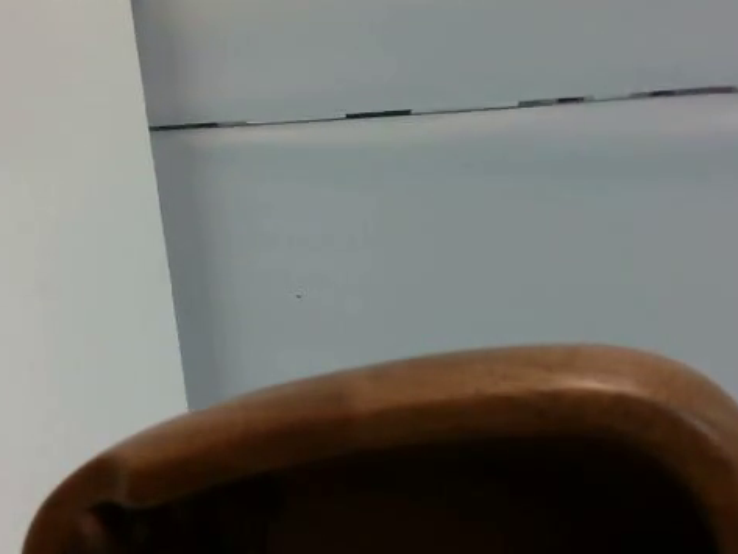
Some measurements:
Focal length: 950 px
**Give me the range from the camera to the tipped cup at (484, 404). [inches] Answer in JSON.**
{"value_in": 4.2}

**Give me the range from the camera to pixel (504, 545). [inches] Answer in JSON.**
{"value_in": 4.7}

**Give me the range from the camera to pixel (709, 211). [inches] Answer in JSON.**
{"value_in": 20.3}

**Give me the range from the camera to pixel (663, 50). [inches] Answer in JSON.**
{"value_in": 19.8}

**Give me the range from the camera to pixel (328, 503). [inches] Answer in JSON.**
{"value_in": 4.8}

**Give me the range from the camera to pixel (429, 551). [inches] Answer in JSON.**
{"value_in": 4.8}

